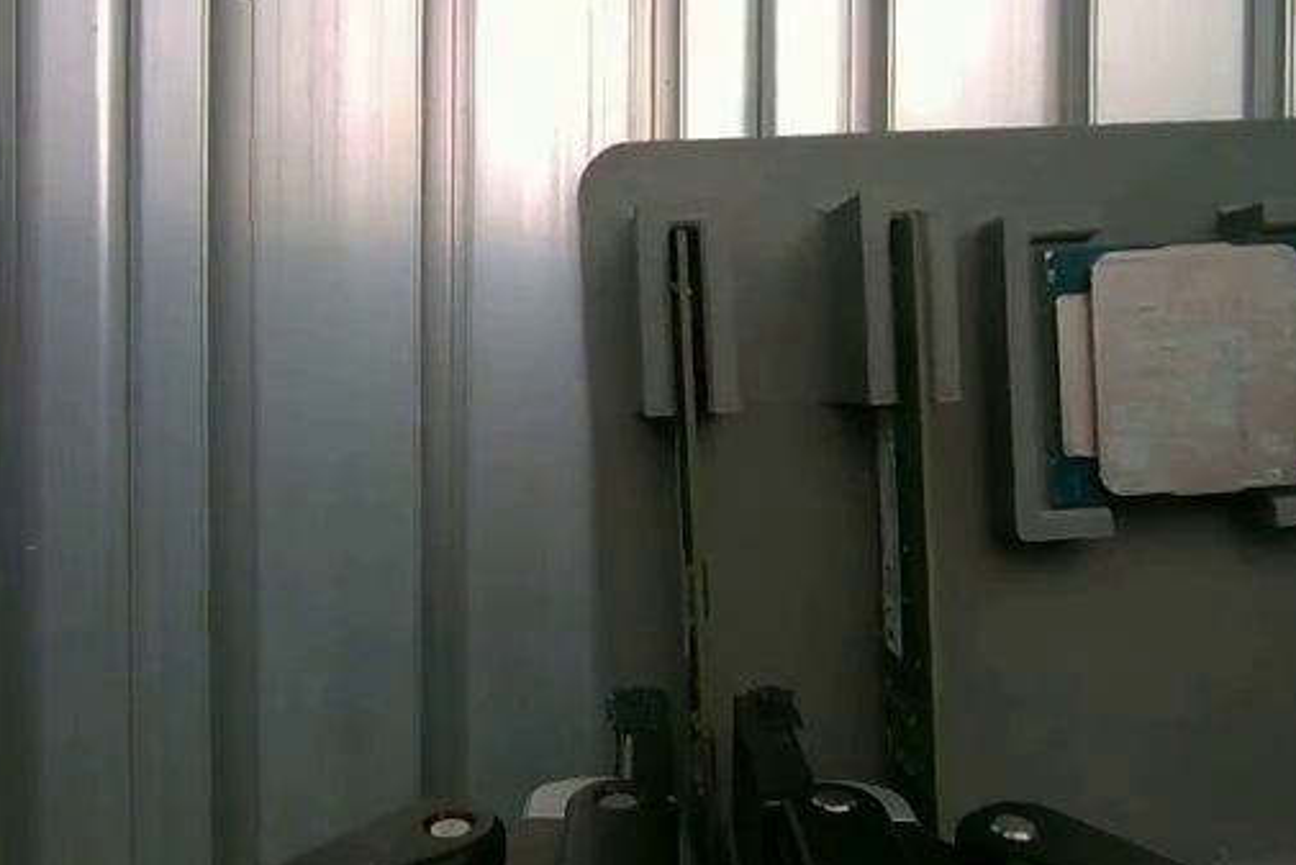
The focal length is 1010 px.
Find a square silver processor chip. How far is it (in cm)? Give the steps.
Position in the image: (1210, 332)
Edge pixels: (1205, 244), (1212, 490)
Size in the image = √((1212 - 1205)² + (490 - 244)²) = 246 px
Physical size ≈ 4.3 cm
Distance = focal length · physical size / size in the image = 1010 · 4.3 / 246 = 17.7 cm
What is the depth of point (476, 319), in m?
0.189
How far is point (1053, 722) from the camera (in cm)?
18.7
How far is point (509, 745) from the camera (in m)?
0.189
